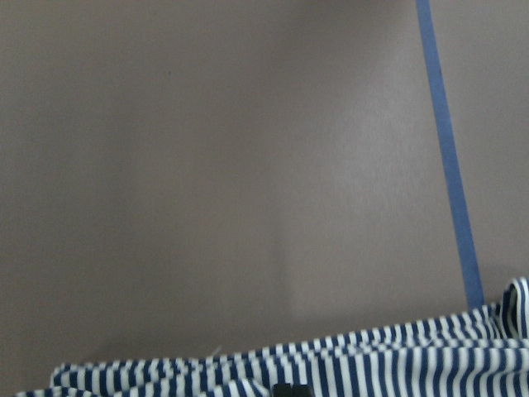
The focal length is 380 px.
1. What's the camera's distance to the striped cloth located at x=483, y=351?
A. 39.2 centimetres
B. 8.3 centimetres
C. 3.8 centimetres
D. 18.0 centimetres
D
